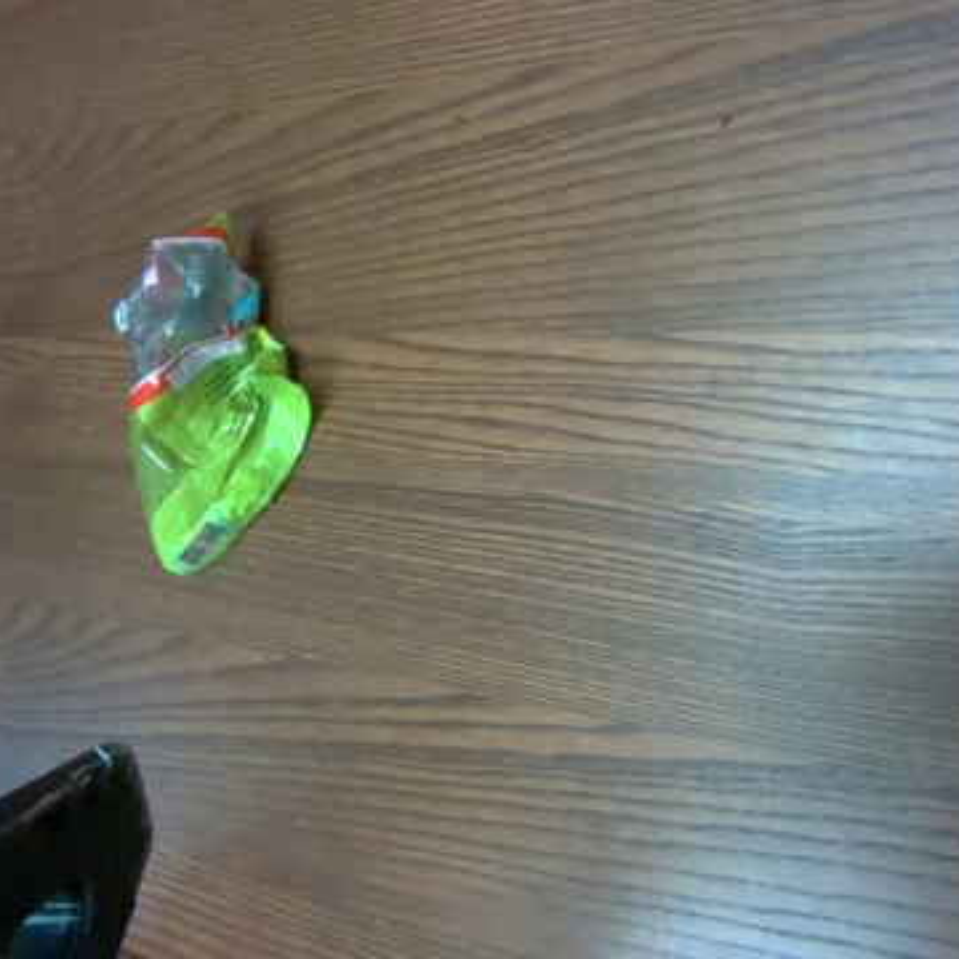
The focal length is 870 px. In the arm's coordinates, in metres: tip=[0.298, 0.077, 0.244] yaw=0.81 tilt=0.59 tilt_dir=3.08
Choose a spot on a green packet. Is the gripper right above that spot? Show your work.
Green packet: pixel (222, 411)
Where the gripper would land: (829, 577)
Offset right in the picture: about -0.269 m
Offset up in the picture: about 0.069 m
Picture right, in the arm's axes = (cos(yaw), sin(yaw)) = (cos(0.81), sin(0.81)) = (0.689, 0.724)
Picture up, in the arm's axes = (-sin(yaw), cos(yaw)) = (-0.724, 0.689)
Move = offset right * picture right + offset up * picture up = -0.269 * (0.689, 0.724) + 0.069 * (-0.724, 0.689) = (-0.235, -0.147) m
Target = tip + move = (0.298, 0.077) + (-0.235, -0.147) = (0.063, -0.070) m
Length of the move = sqrt((-0.235)^2 + (-0.147)^2) = 0.277 m
Lined up (within 0.02 m)? 0.277 >= 0.02, so no
